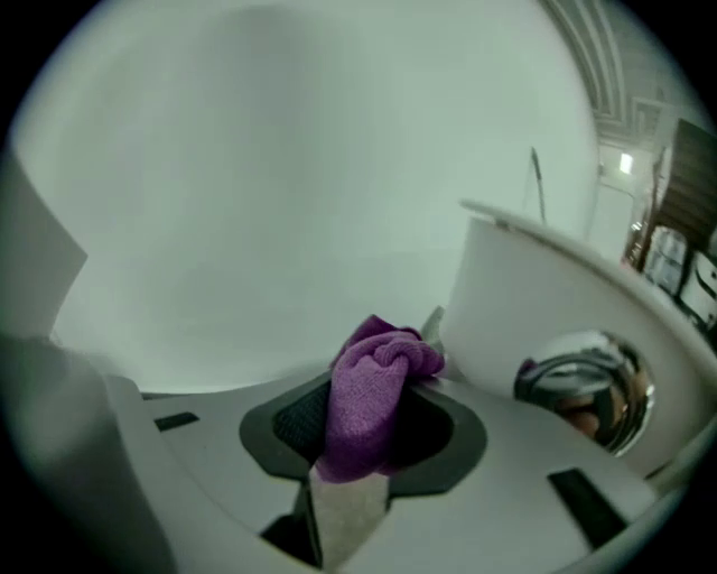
Operator: What's the straight distance from the bunched cloth located at (x=375, y=394) over to point (x=352, y=293)? Roughly is fine.
Robot: 282 millimeters
Operator: Can you tell how far the bunched cloth located at (x=375, y=394) is from the camera? Roughly is fine.
Robot: 78 millimeters
Operator: If I drew a straight line from point (x=308, y=206) to point (x=356, y=298), how long would it be? Roughly is fine.
Robot: 206 millimeters
Operator: I wonder if point (x=308, y=206) is further away from the camera than point (x=356, y=298). True or false?
Robot: false
Operator: Tell me the distance from the viewpoint to point (x=436, y=231). Roughly is fine.
Robot: 356 millimeters
Operator: depth from camera for point (x=297, y=186)
Roughly is fine.
Robot: 234 millimeters
Operator: What's the range from the camera to point (x=373, y=392)? Roughly is fine.
Robot: 78 millimeters
Operator: Using depth, how far is point (x=373, y=392) from point (x=436, y=231)? Roughly is fine.
Robot: 370 millimeters
